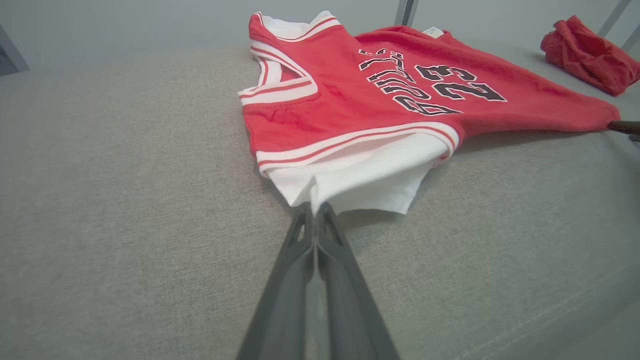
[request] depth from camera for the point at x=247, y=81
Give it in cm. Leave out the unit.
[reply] 26.0
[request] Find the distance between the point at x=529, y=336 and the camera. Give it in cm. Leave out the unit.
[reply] 13.6
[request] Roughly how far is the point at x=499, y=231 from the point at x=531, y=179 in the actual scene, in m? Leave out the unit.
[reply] 0.071
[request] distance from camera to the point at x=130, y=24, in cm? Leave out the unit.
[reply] 52.5
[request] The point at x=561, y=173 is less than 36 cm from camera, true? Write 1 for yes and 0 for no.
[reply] 1
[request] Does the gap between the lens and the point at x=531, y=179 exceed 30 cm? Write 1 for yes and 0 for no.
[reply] 0
